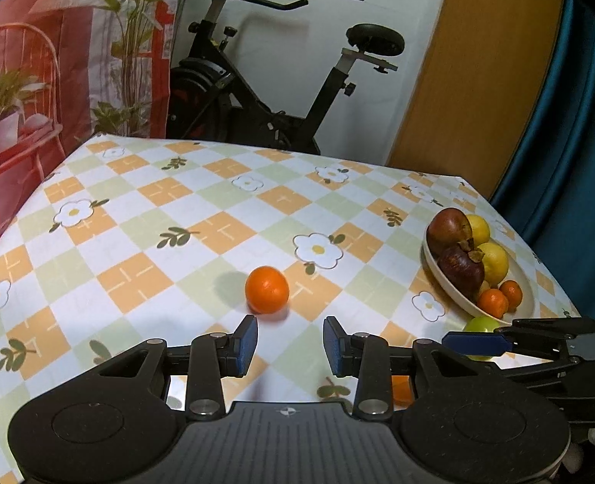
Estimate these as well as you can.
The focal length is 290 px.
Of the two, pixel [285, 63] and pixel [399, 244], the farther is pixel [285, 63].
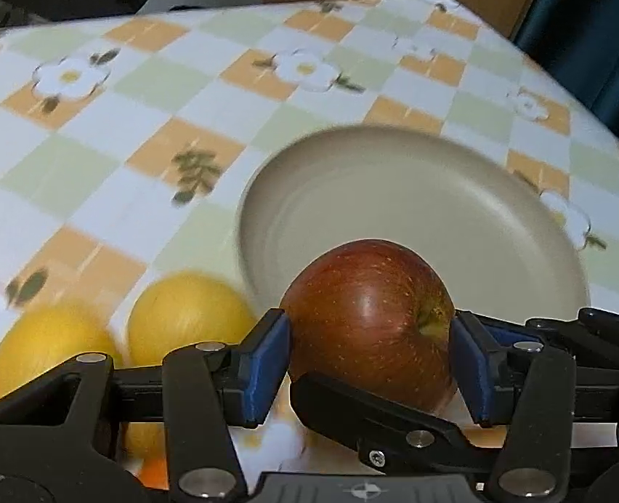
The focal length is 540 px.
Of the two, pixel [279, 269] and pixel [382, 55], the farther is pixel [382, 55].
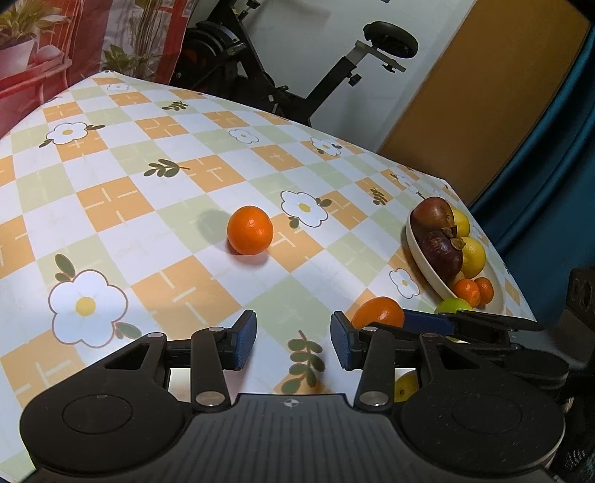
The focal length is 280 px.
Of the two, pixel [340, 16] and pixel [438, 340], the farther is pixel [340, 16].
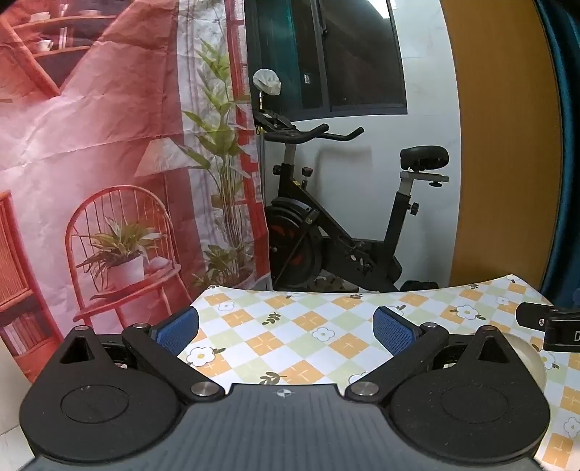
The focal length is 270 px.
Of the two, pixel [287, 113] and pixel [377, 51], the farther is pixel [287, 113].
